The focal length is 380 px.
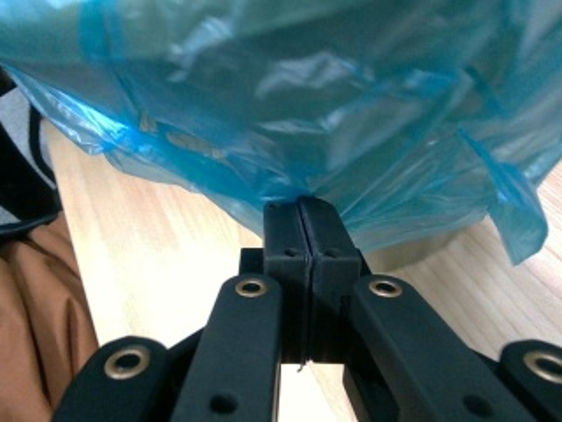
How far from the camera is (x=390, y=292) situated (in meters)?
0.072

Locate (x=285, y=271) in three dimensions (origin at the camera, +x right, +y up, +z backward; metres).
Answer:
(0.001, -0.013, -0.080)

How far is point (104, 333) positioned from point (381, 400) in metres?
0.233

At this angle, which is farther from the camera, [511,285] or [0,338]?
[0,338]

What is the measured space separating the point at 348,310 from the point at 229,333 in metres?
0.027

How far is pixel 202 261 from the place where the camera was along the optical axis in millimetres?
257

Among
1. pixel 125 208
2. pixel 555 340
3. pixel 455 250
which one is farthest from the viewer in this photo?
pixel 125 208

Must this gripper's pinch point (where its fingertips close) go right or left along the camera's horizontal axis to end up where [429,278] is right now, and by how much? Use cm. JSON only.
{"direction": "right", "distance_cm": 7.9}

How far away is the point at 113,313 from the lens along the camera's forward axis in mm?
255

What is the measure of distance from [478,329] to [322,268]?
157mm

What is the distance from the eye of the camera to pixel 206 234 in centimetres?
26.6

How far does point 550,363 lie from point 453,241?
0.171 metres

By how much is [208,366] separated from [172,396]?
0.011 m

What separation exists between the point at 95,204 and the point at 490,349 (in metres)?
0.292

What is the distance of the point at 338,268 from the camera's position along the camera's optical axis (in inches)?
3.07

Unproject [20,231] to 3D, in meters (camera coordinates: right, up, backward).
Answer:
(-0.264, -0.021, -0.369)

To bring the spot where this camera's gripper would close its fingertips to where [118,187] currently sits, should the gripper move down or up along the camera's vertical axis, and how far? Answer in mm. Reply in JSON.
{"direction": "up", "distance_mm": 26}

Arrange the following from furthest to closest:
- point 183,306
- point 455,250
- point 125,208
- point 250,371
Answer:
point 125,208 → point 183,306 → point 455,250 → point 250,371

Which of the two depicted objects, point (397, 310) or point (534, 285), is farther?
point (534, 285)

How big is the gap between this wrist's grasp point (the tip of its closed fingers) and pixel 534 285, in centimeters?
15.6

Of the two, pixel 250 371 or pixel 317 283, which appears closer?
pixel 250 371

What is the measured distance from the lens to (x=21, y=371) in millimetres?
253

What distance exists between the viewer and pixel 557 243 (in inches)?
8.10

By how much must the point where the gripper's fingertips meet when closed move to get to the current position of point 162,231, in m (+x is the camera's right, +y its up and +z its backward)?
(-0.090, -0.009, -0.165)

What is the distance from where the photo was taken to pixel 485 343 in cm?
19.3

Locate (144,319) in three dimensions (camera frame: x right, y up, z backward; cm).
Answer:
(-9.0, -7.2, -24.7)

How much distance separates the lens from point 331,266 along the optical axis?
0.255ft
